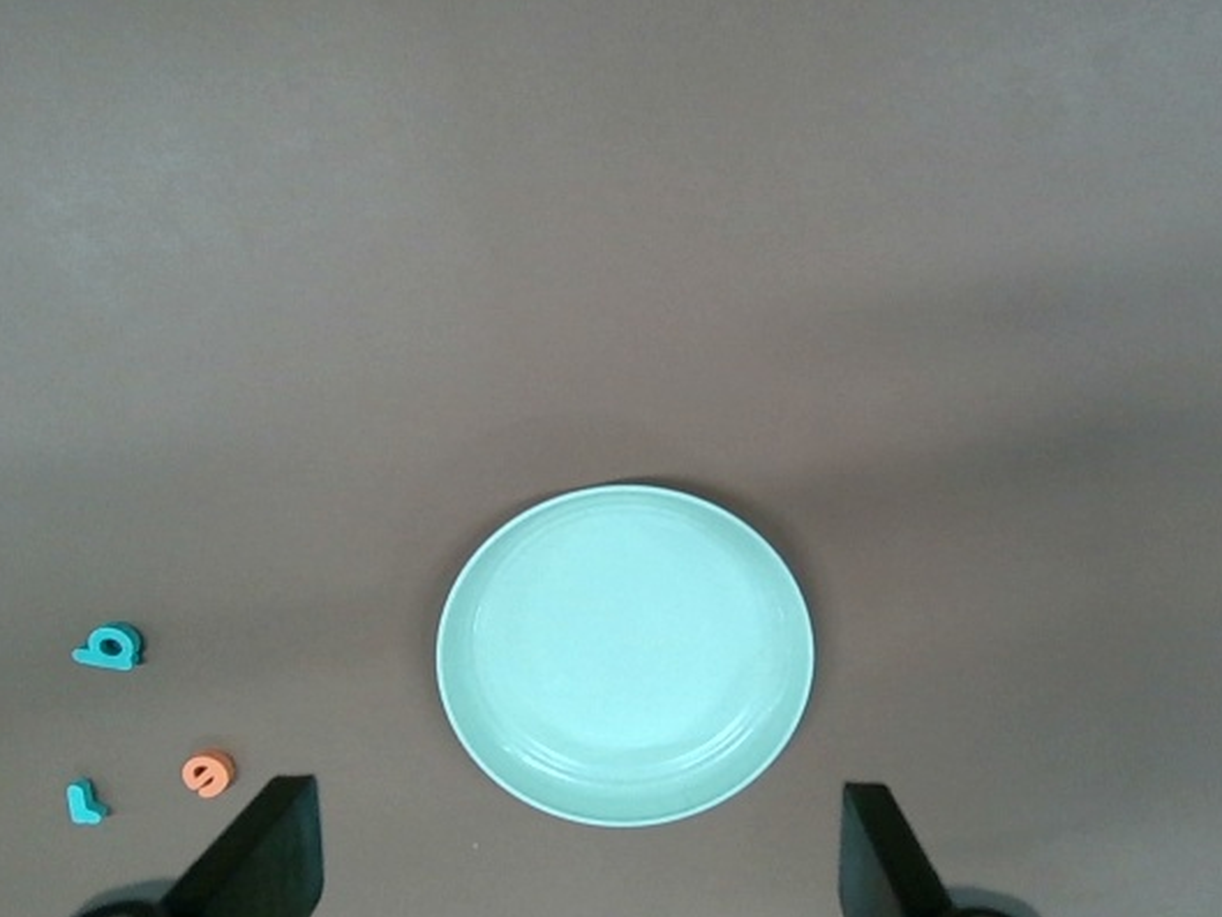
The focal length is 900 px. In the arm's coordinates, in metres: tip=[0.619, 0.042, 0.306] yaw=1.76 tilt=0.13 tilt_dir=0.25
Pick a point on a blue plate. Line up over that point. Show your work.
Blue plate: pixel (624, 636)
Spot straight below the gripper: (615, 445)
Error right in the image ~ 0.004 m
Error up in the image ~ -0.108 m
Image right, in the arm's axes = (cos(yaw), sin(yaw)) = (cos(1.76), sin(1.76)) = (-0.188, 0.982)
Image up, in the arm's axes = (-sin(yaw), cos(yaw)) = (-0.982, -0.188)
Move = error right * image right + error up * image up = 0.004 * (-0.188, 0.982) + (-0.108) * (-0.982, -0.188) = (0.105, 0.024) m
Target = tip + move = (0.619, 0.042) + (0.105, 0.024) = (0.724, 0.066) m
Distance to move = sqrt(0.105**2 + 0.024**2) = 0.108 m
Already lined up (within 0.02 m)? 0.108 >= 0.02, so no
